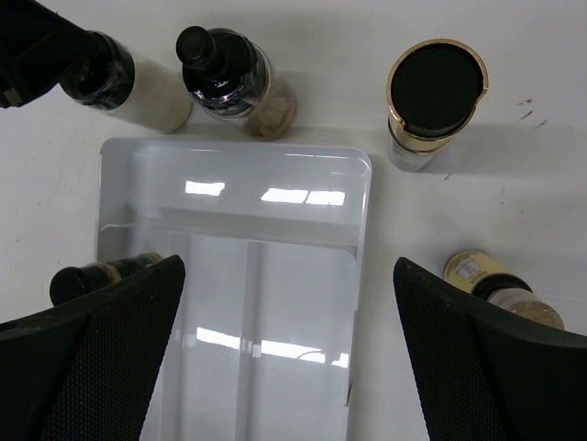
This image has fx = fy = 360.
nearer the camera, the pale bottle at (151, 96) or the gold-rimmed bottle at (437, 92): gold-rimmed bottle
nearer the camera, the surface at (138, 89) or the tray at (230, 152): surface at (138, 89)
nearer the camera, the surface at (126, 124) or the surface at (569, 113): surface at (569, 113)
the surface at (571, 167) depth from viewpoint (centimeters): 29
